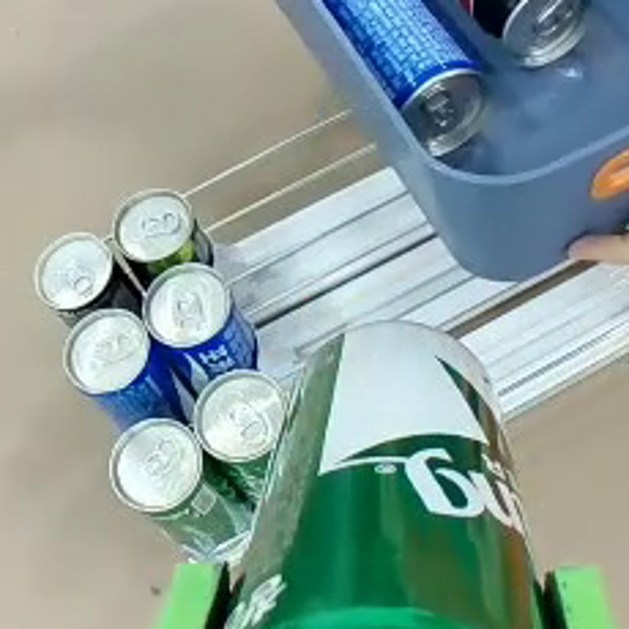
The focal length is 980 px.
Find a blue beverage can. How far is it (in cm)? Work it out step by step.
Pixel: (116, 365)
Endpoints: (89, 394), (158, 350)
Size in pixels = √((158 - 89)² + (394 - 350)²) = 82 px
True size ≈ 4.7 cm
Depth = focal length × true size / size in pixels = 980 × 4.7 / 82 = 56.2 cm
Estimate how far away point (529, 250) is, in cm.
41.6
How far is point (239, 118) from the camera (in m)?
0.769
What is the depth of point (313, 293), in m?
0.696
